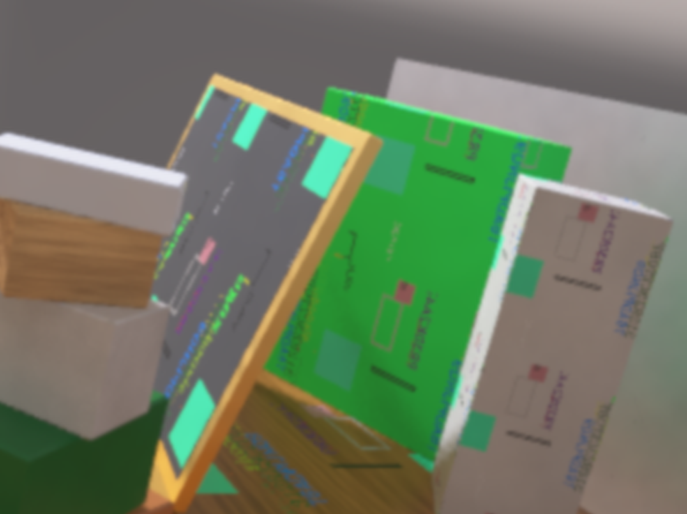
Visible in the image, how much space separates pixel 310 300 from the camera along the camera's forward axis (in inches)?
28.61

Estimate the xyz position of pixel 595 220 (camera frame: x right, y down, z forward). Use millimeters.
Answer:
(133, -20, 531)

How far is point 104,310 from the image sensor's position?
0.322 metres

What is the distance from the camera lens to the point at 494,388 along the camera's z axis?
550 millimetres

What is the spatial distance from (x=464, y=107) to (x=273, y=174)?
0.459 m

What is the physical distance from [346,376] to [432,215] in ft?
0.443

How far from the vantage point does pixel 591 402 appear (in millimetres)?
548

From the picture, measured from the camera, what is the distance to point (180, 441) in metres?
0.499

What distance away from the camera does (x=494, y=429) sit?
0.554 metres

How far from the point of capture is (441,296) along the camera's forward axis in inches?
25.77

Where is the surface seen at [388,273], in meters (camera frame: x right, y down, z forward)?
(0.031, 0.011, 0.682)

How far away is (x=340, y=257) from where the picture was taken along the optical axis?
27.92 inches
